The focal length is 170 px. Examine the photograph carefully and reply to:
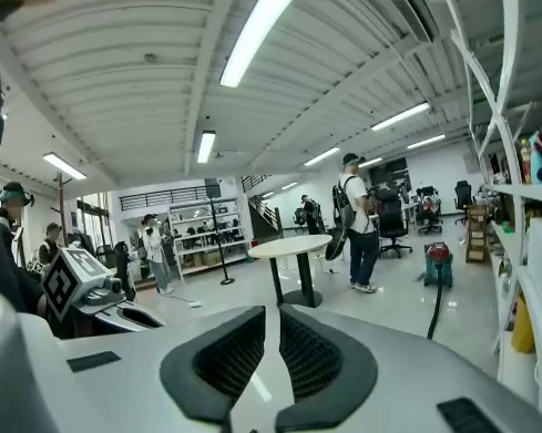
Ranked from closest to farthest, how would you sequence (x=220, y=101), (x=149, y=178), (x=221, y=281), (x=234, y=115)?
1. (x=220, y=101)
2. (x=234, y=115)
3. (x=221, y=281)
4. (x=149, y=178)

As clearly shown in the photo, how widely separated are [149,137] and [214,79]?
5.421ft

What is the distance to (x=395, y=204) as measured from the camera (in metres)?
2.995

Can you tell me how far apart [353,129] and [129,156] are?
5.212 metres

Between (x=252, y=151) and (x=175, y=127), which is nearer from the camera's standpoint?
(x=175, y=127)

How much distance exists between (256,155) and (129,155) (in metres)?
3.140

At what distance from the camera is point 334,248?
6.173 ft

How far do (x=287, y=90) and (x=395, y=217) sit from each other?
3.067 meters

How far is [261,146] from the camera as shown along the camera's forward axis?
4.144 meters

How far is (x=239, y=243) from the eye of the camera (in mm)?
4703

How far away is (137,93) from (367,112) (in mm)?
4106

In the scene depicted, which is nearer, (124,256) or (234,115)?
(124,256)

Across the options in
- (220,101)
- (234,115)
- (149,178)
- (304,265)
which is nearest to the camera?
(304,265)

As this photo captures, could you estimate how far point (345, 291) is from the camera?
1.939 meters

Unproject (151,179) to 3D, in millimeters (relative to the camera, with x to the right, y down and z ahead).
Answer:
(-3220, -1012, 3956)

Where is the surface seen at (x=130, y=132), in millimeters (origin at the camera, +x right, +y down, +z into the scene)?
(-2305, -1409, 2140)

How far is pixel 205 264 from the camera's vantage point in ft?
13.926

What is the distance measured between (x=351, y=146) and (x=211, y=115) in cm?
450.2

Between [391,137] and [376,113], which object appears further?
[391,137]

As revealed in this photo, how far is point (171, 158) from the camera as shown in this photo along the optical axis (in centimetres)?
351.0

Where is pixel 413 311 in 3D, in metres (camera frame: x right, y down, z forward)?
(1.356, 0.889, 1.158)

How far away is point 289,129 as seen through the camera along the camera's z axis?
3342 mm

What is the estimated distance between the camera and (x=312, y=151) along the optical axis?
498.7cm
